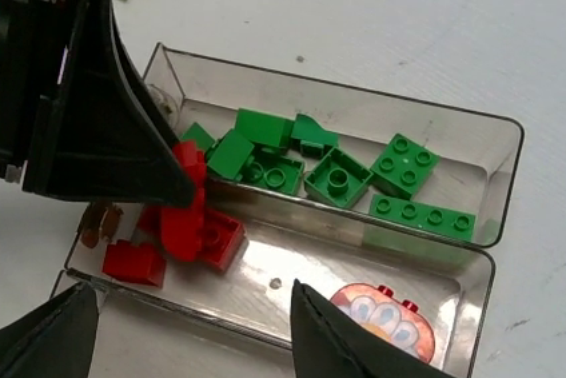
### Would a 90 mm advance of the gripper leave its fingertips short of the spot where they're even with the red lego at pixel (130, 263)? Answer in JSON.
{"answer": true}

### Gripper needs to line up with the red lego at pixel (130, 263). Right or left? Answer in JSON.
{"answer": "left"}

